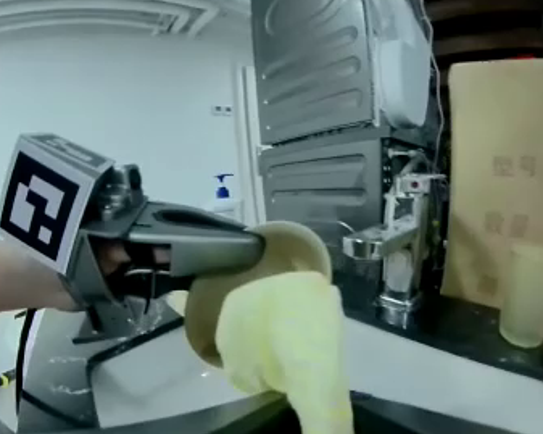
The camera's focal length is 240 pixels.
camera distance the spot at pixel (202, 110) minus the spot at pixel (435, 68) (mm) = 1536
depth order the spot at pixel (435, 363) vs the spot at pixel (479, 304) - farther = spot at pixel (479, 304)
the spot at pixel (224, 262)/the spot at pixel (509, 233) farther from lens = spot at pixel (509, 233)
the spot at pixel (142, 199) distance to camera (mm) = 206
